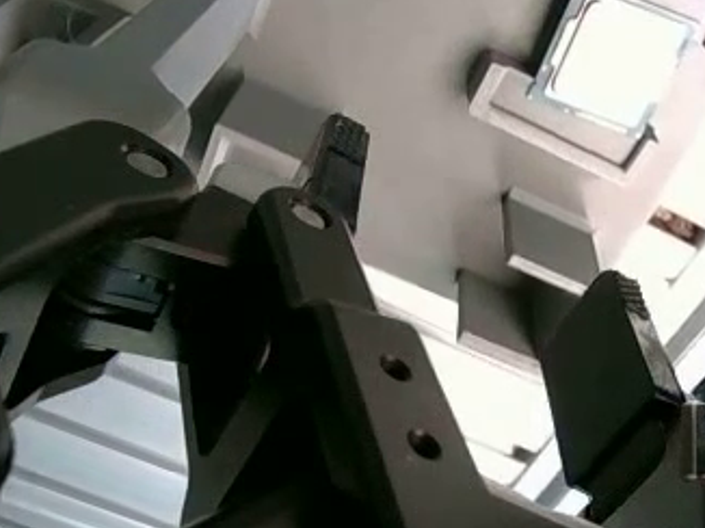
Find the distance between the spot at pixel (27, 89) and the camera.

5.4 inches

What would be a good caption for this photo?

A black gripper hovers over a light work surface with grey blocks and a shiny square part.

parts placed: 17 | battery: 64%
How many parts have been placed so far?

So far, 17 parts have been placed.

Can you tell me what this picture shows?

A dark robotic gripper with two black fingertips reaches over a pale surface holding a few grey blocks and a shiny, square, chip-like part in a holder.

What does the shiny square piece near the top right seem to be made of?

It looks like it is made mostly of shiny metal.

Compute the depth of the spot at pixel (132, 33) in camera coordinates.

6.3 inches

